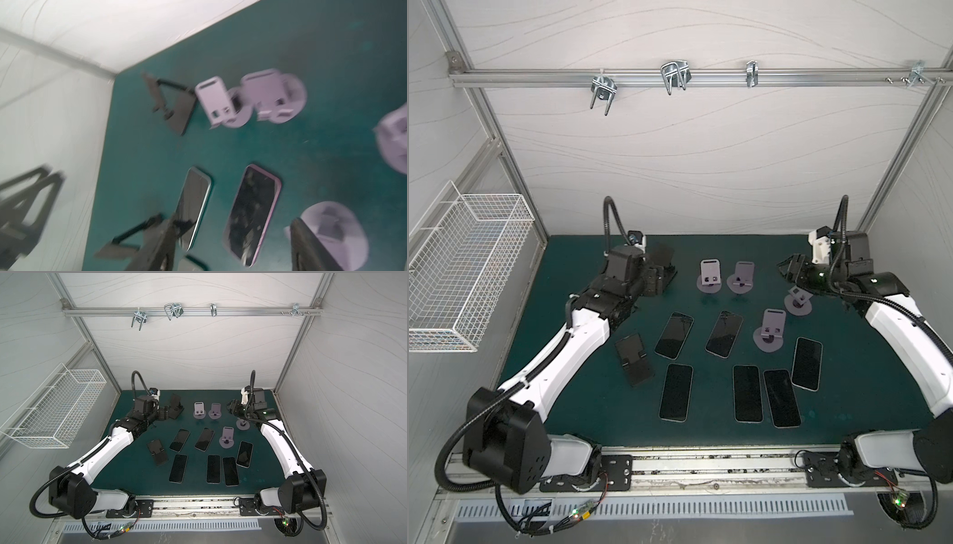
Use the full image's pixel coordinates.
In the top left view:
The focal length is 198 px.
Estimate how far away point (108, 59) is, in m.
0.732
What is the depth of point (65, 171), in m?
0.665
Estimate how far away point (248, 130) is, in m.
0.394
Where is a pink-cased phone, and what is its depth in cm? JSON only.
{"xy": [251, 212], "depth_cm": 34.6}
